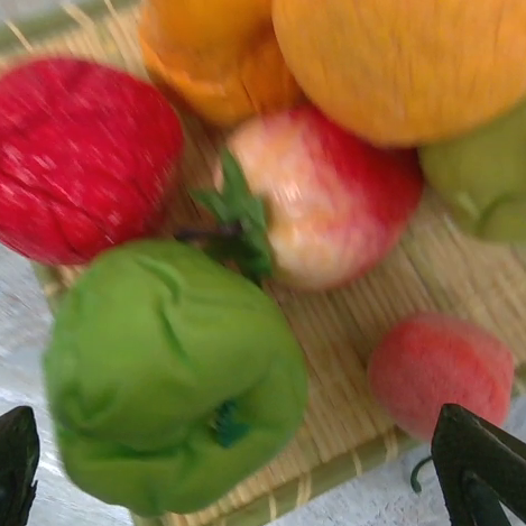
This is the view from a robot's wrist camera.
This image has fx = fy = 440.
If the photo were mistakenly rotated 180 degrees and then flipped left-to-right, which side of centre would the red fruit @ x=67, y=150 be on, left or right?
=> Left.
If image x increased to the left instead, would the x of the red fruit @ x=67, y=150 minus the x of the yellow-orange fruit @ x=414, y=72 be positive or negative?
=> Positive.
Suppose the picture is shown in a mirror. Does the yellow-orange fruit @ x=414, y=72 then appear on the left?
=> Yes.
